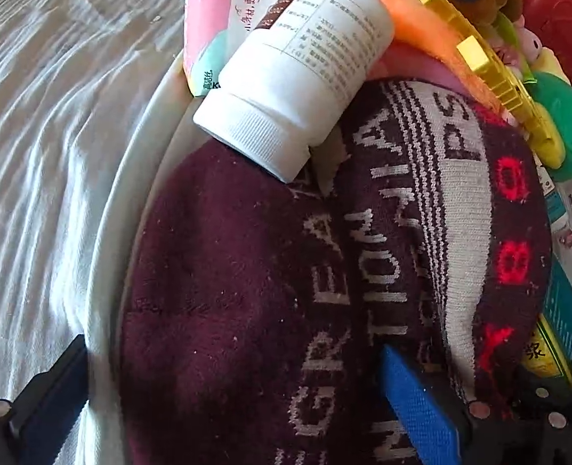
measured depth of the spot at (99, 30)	16.0 cm
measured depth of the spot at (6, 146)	11.1 cm
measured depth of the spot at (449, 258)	9.4 cm
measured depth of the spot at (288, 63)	8.9 cm
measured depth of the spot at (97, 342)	8.9 cm
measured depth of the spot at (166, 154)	13.4 cm
